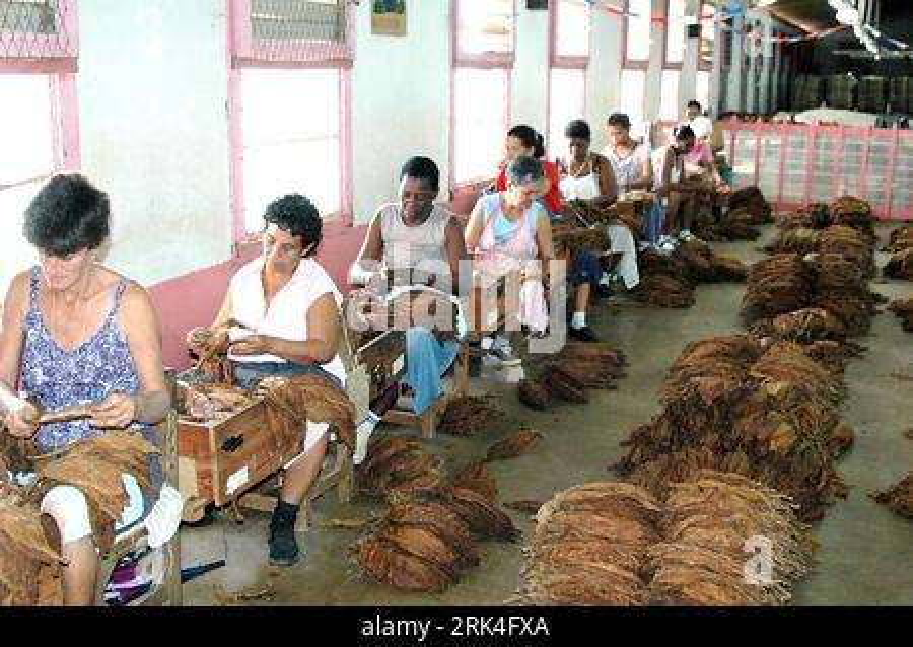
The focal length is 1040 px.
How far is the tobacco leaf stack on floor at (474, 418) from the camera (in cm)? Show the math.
Endpoints: (440, 415), (502, 415)
Actual span ≈ 36.6 cm
Span in the image = 502 - 440 = 62 px
Depth = focal length · actual span / span in the image = 1040 · 36.6 / 62 = 613.9 cm
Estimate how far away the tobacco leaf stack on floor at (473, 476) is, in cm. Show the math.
Endpoints: (453, 481), (497, 481)
Actual span ≈ 21.5 cm
Span in the image = 497 - 453 = 44 px
Depth = focal length · actual span / span in the image = 1040 · 21.5 / 44 = 508.2 cm
